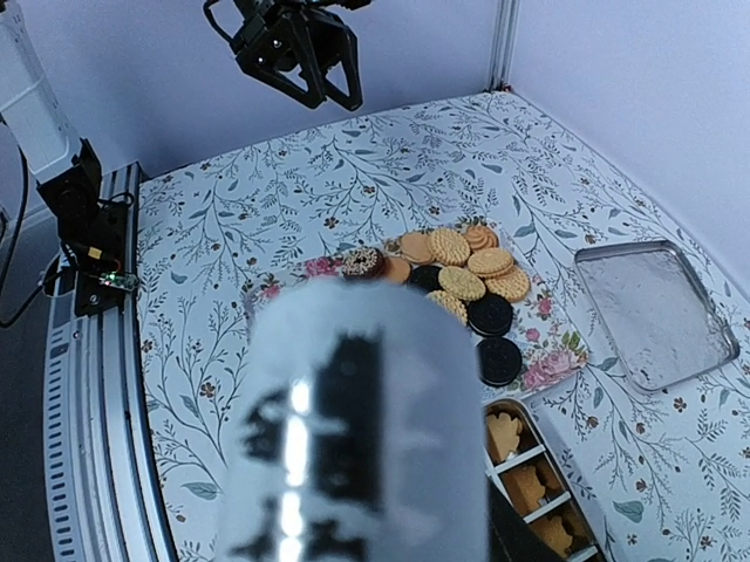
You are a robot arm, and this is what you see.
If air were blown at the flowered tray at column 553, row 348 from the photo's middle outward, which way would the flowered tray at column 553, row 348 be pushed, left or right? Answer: right
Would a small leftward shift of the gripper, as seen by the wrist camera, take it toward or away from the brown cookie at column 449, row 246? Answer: away from
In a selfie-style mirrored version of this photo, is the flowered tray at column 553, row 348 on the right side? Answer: no
